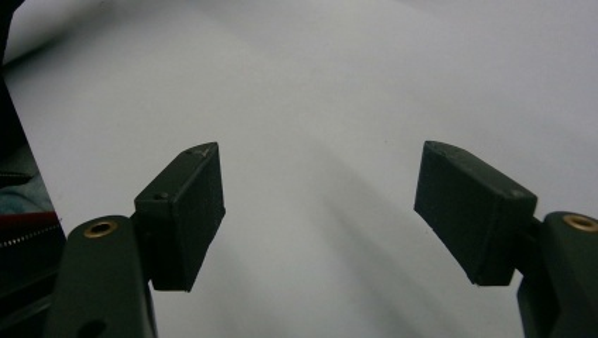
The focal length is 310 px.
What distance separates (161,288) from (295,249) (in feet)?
0.311

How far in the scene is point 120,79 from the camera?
0.280m

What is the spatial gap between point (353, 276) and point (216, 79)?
0.185 m

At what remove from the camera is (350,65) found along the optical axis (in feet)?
0.737

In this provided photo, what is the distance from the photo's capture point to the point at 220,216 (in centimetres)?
10.0

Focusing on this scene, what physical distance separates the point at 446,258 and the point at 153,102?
0.788 feet

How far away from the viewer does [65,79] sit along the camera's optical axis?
11.89 inches

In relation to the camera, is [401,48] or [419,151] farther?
[401,48]

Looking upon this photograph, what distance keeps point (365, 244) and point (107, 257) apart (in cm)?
12.2

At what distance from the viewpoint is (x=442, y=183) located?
0.093m

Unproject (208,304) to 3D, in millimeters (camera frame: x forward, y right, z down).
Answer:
(159, -47, 71)

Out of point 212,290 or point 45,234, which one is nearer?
point 212,290

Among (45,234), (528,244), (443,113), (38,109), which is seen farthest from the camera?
(38,109)

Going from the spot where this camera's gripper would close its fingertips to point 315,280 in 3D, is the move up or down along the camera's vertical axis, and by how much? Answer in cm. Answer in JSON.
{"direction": "down", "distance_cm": 5.0}

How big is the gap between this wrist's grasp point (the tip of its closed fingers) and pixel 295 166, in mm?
79

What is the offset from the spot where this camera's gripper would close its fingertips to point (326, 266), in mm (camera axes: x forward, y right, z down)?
(43, 5, 43)

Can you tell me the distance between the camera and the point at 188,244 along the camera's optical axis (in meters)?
0.076

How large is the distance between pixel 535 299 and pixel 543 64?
18.4cm

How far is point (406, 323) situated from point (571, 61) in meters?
0.186

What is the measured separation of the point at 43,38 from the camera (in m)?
0.359

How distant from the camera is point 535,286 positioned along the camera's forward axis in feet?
0.222

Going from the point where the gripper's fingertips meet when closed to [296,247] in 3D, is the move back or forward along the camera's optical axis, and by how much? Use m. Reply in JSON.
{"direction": "forward", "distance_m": 0.052}

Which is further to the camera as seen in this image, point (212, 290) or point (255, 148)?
point (255, 148)

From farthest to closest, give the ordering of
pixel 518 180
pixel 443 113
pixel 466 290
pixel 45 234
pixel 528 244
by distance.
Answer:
pixel 45 234 → pixel 443 113 → pixel 518 180 → pixel 466 290 → pixel 528 244

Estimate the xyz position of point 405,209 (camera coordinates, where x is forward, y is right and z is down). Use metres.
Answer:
(0.162, 0.056, 0.021)

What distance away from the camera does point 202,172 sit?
8.5cm

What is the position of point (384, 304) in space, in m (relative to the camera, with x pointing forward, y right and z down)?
(0.141, 0.039, 0.063)
